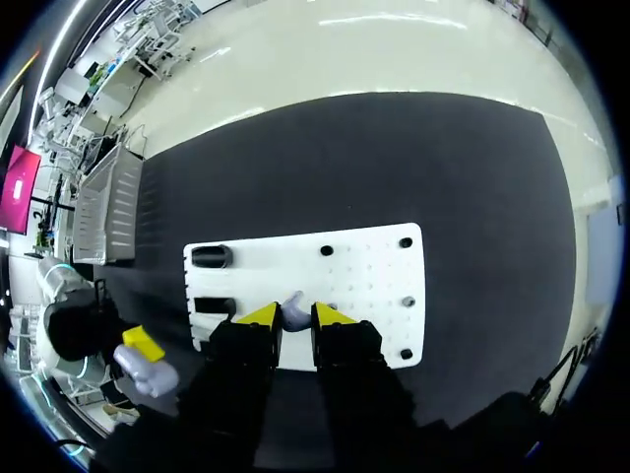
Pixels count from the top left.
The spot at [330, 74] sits 115 centimeters from the camera.
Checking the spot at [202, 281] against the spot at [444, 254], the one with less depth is the spot at [444, 254].
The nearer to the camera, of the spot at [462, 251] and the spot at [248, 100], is the spot at [462, 251].
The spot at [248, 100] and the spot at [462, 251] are 161 centimeters apart.
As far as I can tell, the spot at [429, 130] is 20 centimeters from the camera.
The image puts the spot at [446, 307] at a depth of 18 centimeters.
